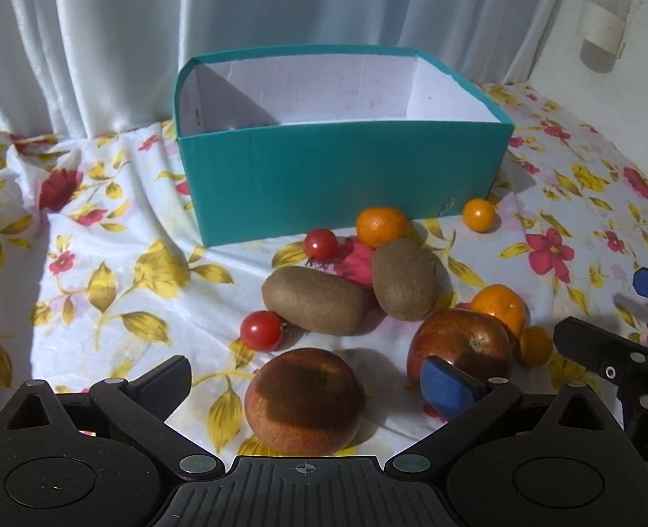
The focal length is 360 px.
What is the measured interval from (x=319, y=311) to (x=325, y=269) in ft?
0.209

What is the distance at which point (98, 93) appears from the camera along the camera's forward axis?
1.194 feet

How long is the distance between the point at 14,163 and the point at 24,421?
0.415 metres

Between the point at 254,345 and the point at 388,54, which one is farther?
the point at 388,54

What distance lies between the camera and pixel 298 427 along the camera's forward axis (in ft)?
0.553

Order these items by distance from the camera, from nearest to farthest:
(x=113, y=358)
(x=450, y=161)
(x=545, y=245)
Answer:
(x=113, y=358) < (x=450, y=161) < (x=545, y=245)

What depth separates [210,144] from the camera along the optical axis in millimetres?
228

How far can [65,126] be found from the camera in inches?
15.29

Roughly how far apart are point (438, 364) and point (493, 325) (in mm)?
98

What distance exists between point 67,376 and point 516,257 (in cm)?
40.4

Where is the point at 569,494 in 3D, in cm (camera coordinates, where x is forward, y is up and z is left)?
(4.4, -4.1, -4.5)

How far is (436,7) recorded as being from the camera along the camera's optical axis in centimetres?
46.8

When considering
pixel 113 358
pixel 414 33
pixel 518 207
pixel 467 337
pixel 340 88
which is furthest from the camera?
pixel 414 33

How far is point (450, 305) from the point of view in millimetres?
278

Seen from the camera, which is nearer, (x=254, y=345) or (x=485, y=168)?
(x=254, y=345)

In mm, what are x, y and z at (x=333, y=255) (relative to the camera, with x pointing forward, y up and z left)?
(293, 6, -8)

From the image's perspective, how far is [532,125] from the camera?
52.5 centimetres

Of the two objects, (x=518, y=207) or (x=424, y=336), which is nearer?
(x=424, y=336)

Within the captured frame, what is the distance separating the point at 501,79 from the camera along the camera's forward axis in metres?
0.656

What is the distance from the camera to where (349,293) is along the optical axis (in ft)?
0.788

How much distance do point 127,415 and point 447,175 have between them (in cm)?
30.0

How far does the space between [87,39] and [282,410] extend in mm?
447

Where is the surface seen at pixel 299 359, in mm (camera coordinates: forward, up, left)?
(190, -51, 13)
